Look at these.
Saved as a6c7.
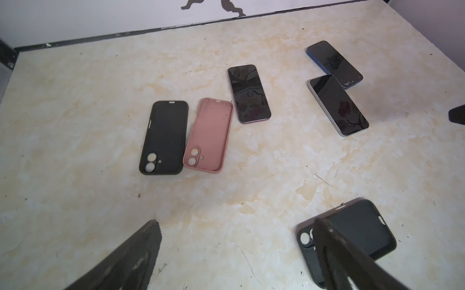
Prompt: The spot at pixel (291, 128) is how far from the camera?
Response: Approx. 0.343 m.

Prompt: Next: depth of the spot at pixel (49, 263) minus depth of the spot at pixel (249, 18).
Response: Approx. -0.261 m.

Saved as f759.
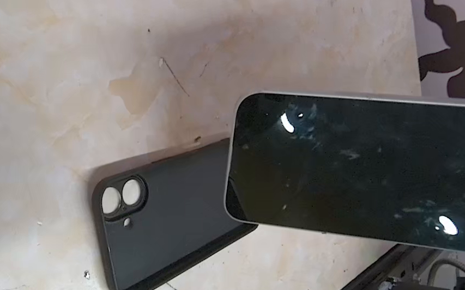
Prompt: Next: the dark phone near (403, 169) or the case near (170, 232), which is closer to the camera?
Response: The dark phone.

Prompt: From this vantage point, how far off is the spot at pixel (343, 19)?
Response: Approx. 0.479 m.

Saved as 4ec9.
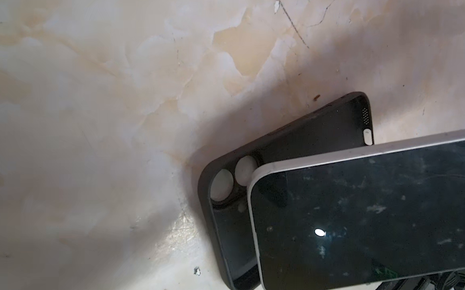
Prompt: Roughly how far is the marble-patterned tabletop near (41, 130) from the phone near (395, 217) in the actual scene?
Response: Approx. 0.149 m.

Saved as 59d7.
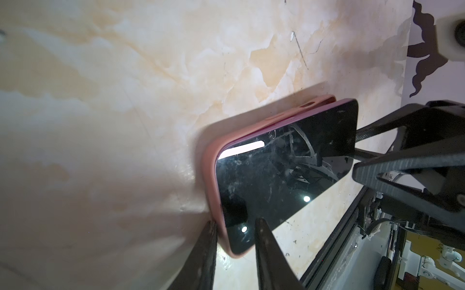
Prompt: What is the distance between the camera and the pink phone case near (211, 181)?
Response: Approx. 0.082 m.

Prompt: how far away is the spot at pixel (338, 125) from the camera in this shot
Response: Approx. 0.137 m.

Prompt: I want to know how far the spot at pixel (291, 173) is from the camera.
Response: Approx. 0.114 m.

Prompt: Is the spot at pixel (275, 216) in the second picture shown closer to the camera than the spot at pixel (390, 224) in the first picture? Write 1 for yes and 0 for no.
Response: 1

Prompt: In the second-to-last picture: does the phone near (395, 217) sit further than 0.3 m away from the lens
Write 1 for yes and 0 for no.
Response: 0

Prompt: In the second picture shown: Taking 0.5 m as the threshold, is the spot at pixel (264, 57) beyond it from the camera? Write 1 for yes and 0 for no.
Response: 0

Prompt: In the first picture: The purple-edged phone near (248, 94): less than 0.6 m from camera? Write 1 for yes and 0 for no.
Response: 1

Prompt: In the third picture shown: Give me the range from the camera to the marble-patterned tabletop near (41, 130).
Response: Approx. 0.100 m.

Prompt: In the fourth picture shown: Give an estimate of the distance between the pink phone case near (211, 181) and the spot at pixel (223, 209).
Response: Approx. 0.017 m.

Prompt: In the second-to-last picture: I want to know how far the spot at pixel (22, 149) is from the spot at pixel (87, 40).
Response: Approx. 0.044 m.

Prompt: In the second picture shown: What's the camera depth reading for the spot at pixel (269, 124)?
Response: Approx. 0.191 m.

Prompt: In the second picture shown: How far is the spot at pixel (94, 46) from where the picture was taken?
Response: Approx. 0.219 m.

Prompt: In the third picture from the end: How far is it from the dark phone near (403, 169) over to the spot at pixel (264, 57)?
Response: Approx. 0.186 m.

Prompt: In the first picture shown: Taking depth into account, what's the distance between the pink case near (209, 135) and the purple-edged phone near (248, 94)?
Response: Approx. 0.126 m.

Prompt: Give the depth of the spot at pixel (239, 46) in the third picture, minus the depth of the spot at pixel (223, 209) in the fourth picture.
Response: 0.058 m.

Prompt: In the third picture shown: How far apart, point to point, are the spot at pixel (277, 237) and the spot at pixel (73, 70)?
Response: Approx. 0.104 m.

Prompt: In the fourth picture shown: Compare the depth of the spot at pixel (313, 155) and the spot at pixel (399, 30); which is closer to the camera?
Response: The spot at pixel (313, 155).

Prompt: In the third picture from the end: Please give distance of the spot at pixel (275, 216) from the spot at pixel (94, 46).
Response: Approx. 0.143 m.

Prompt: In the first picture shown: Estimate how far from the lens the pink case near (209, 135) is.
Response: Approx. 0.326 m.

